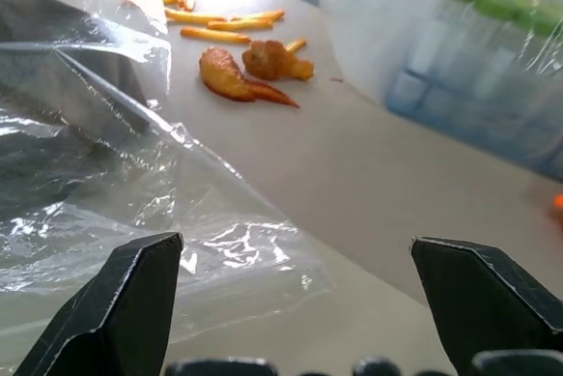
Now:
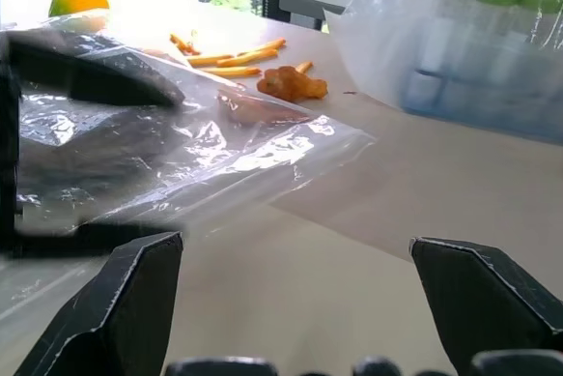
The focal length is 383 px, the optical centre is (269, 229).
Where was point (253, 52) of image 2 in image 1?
[248, 20]
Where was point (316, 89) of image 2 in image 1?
[301, 70]
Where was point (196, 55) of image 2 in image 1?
[188, 12]
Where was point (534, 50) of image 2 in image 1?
[518, 71]
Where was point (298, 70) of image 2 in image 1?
[288, 47]
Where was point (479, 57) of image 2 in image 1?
[467, 68]
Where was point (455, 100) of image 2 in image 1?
[437, 107]
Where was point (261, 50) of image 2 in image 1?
[256, 19]
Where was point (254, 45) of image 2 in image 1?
[251, 12]
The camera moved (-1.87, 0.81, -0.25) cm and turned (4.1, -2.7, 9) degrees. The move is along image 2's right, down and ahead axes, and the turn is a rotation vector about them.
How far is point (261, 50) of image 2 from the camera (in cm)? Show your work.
In image 1: (256, 19)
Lens distortion: small
Without the rotation = (256, 19) rotated by (-4.1, 2.7, -9) degrees = (245, 57)
Disparity in x = 245 − 261 = -16 px
Pixels from centre = 245 − 269 = -24 px
Depth = (focal length × move right − pixels from centre × move ahead) ÷ disparity = (383 × (-1.87) − (-24) × (-0.25)) ÷ (-16) = (-716.21 − 6) ÷ (-16) = -722.21 ÷ (-16) = 45.1 cm
